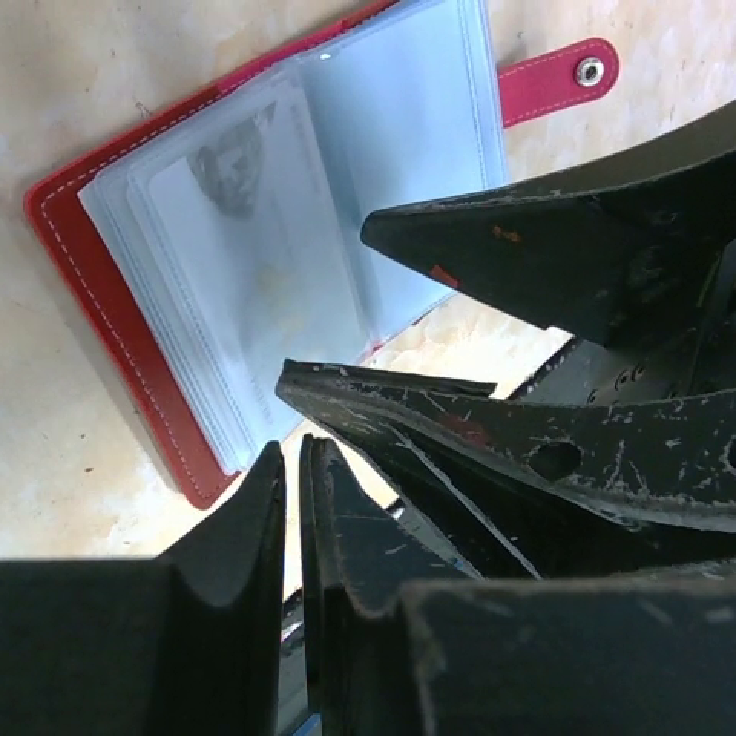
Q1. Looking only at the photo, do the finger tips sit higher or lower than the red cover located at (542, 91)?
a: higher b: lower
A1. b

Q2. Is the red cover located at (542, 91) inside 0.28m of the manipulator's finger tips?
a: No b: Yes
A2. b

